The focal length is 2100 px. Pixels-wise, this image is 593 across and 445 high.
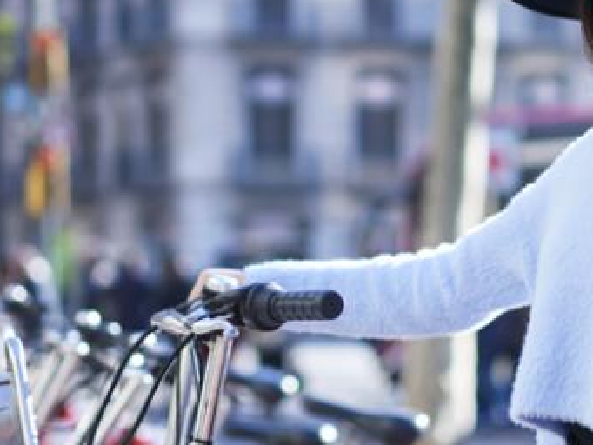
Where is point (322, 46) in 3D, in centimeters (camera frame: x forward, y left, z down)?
(5110, -63, -429)

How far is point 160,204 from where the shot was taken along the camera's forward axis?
5159 centimetres

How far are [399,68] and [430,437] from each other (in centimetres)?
3826

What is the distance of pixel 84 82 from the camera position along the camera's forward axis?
56.3m

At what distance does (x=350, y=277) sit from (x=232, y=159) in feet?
155

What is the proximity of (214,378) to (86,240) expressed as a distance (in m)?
52.8

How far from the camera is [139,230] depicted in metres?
52.8

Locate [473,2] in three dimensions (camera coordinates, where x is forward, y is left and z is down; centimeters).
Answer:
(1361, -115, -142)

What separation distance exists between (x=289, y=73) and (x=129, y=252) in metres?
20.9

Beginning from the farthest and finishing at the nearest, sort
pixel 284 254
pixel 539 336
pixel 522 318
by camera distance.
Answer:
1. pixel 284 254
2. pixel 522 318
3. pixel 539 336

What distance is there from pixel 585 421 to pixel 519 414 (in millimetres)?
183

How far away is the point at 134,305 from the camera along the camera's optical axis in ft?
88.8

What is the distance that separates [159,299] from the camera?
26896 mm

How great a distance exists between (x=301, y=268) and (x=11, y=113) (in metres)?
57.7

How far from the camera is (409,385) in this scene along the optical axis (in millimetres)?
13767

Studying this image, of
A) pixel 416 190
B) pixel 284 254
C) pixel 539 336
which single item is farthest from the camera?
pixel 284 254

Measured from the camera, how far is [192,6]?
50656 mm

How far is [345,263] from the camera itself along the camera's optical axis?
3586 millimetres

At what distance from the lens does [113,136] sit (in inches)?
2158

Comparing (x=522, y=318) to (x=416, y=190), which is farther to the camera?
(x=416, y=190)

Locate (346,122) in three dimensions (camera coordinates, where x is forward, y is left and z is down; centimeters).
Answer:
(5122, -123, -244)

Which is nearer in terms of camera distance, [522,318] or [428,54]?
[522,318]

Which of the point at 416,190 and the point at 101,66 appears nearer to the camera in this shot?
the point at 416,190
